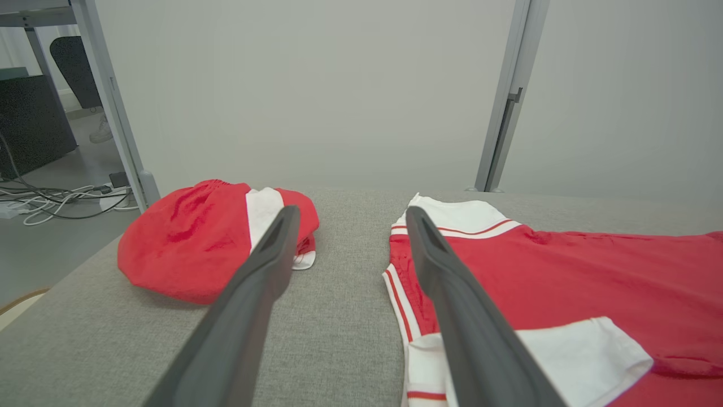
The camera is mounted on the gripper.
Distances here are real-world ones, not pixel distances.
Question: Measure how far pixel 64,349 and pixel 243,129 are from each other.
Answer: It comes to 61.3 centimetres.

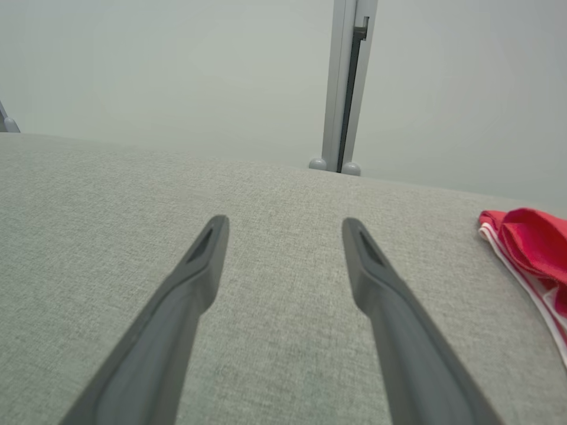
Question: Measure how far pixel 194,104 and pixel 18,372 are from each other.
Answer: It comes to 58.6 centimetres.

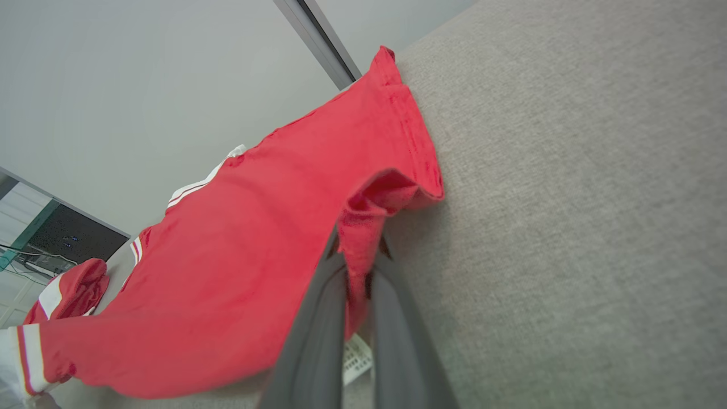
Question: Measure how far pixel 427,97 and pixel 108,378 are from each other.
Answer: It comes to 31.3 centimetres.

